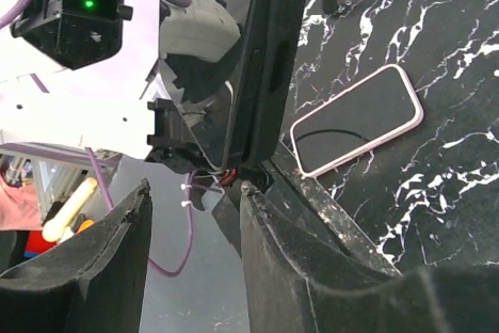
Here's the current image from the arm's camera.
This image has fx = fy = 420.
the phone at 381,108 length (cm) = 15.6
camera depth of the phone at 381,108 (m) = 0.448
